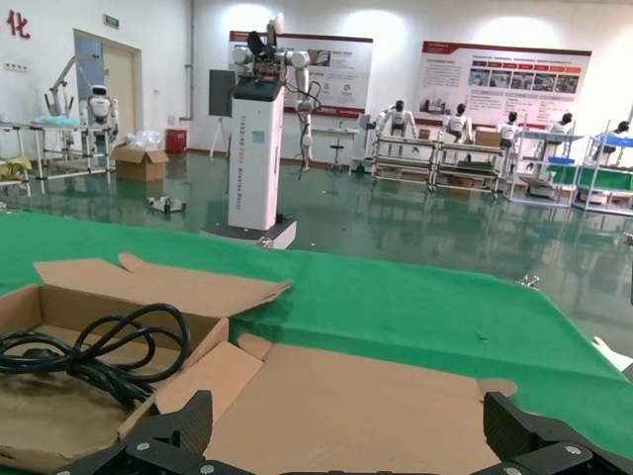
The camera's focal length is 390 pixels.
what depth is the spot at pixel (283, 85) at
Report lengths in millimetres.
approximately 2568 mm
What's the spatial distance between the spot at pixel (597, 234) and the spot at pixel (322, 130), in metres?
approximately 4.333 m
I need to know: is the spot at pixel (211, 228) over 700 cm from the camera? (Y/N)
N
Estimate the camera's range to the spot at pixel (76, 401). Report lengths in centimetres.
approximately 35.3 cm
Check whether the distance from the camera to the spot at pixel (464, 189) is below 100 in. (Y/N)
N
